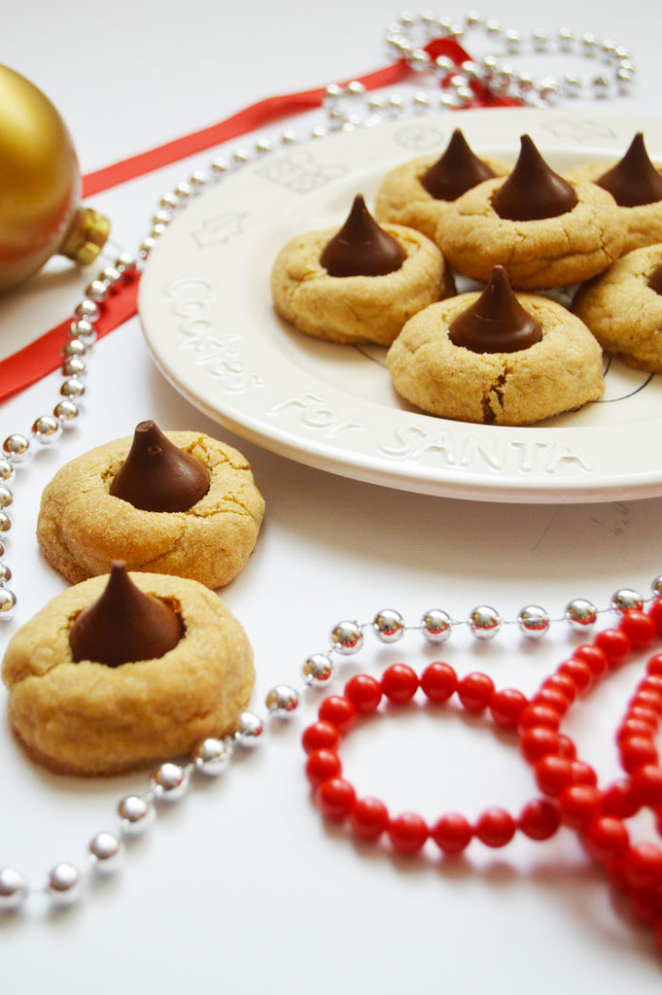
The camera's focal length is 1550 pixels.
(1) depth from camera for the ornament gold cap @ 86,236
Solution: 17.1 in.
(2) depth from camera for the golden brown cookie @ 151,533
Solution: 13.0 in.
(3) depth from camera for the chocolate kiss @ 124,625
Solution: 11.8 in.
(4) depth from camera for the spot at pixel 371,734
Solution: 12.3 in.
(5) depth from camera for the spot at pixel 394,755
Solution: 12.1 in.
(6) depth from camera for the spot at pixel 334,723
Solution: 12.2 in.
